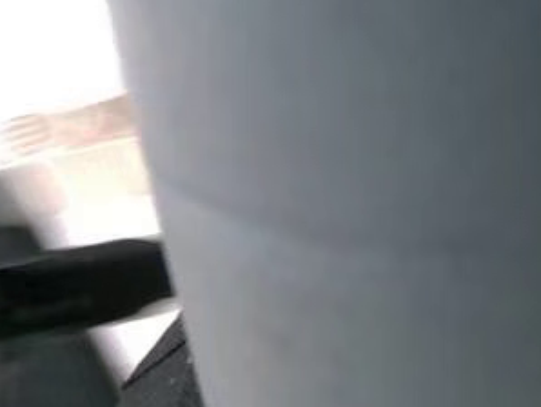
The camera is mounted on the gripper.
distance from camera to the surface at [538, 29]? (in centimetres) Looks like 4 centimetres.
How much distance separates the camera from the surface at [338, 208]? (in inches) Depth: 2 inches.
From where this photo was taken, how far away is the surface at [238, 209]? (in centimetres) That's 6 centimetres.
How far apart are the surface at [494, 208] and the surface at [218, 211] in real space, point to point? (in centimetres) It comes to 2 centimetres.
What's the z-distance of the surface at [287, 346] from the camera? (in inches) Maybe 2 inches.
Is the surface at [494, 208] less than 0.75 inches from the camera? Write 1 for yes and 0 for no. 0
